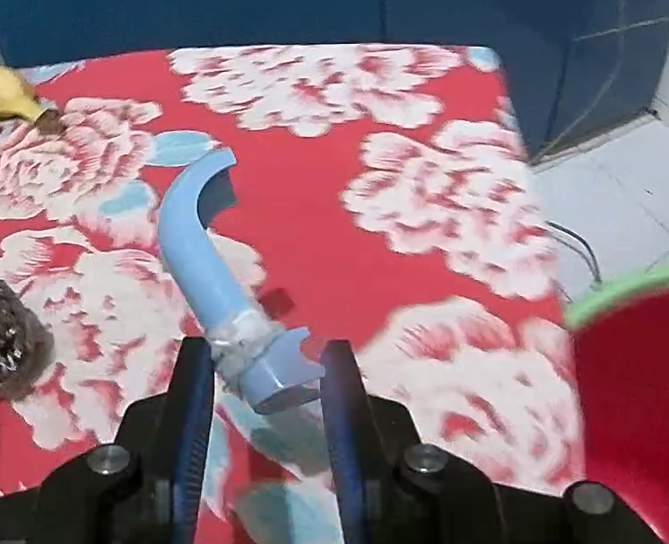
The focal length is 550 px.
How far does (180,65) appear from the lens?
1.089 ft

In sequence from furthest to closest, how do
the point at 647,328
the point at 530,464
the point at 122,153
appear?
the point at 122,153
the point at 647,328
the point at 530,464

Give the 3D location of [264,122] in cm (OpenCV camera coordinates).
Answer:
(-3.7, -8.0, 28.6)

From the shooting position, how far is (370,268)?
219mm

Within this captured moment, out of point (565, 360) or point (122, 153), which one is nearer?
point (565, 360)

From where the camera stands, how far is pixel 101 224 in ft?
0.792

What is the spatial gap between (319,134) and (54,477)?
0.231 m

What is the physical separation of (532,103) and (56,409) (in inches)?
36.73

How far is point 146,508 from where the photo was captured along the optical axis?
0.073 m

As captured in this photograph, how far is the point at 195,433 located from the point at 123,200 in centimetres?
18.6

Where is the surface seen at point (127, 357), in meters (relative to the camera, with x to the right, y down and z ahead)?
(-0.077, 0.033, 0.195)

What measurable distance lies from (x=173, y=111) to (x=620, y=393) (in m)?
0.315

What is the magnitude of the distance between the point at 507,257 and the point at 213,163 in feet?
0.430

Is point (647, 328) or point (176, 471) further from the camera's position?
point (647, 328)

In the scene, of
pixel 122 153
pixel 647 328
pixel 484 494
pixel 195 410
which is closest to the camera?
pixel 484 494

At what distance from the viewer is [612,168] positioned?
1043 mm

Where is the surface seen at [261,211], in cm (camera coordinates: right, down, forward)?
(-3.2, -2.7, 24.3)

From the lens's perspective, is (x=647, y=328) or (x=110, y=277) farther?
(x=647, y=328)

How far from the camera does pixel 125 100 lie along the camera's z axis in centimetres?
30.8

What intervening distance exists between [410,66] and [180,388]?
27.0 cm

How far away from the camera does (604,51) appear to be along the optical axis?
90.5 centimetres

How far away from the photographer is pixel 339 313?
0.206 m

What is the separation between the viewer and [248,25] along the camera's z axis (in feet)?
1.917
